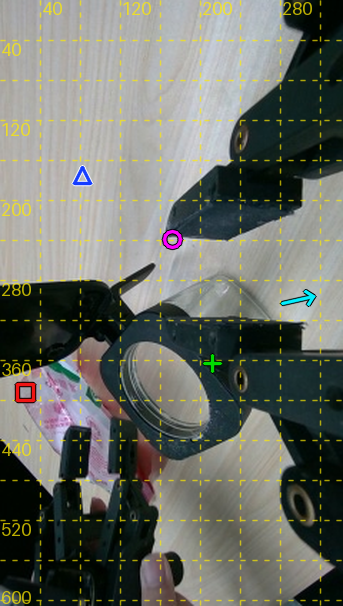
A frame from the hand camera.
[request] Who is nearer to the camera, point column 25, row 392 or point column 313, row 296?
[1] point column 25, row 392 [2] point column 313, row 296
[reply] 2
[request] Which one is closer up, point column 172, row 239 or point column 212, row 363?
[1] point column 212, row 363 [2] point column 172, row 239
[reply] 1
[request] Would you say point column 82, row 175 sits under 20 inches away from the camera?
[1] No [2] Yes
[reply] 2
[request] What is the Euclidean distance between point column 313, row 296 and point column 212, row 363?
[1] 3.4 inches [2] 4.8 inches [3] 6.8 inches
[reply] 1
